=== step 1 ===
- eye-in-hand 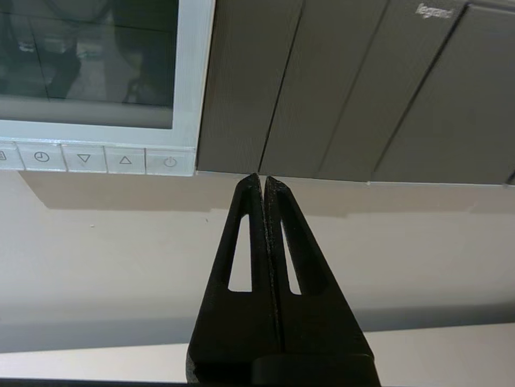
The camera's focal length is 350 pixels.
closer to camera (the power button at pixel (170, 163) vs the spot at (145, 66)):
The spot at (145, 66)
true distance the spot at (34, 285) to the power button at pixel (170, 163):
16.1 cm
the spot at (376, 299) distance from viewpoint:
32.9 cm
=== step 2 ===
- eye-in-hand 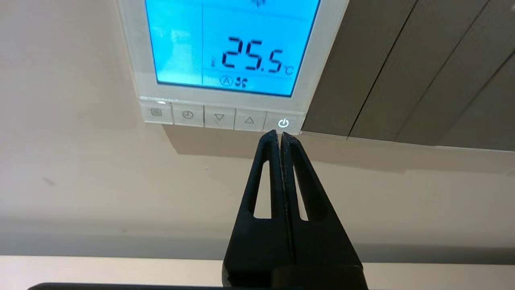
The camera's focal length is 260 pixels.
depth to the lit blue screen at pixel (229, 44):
11.2 cm
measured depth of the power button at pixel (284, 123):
14.4 cm
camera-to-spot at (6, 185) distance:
20.7 cm
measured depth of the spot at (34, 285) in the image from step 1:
22.9 cm
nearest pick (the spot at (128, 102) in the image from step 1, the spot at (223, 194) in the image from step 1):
The spot at (128, 102) in the image from step 1
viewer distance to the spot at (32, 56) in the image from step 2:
12.9 cm
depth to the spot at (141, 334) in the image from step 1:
30.3 cm
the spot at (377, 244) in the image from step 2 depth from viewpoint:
31.5 cm
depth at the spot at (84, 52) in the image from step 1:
11.2 cm
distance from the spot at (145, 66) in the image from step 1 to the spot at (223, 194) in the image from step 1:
8.9 cm
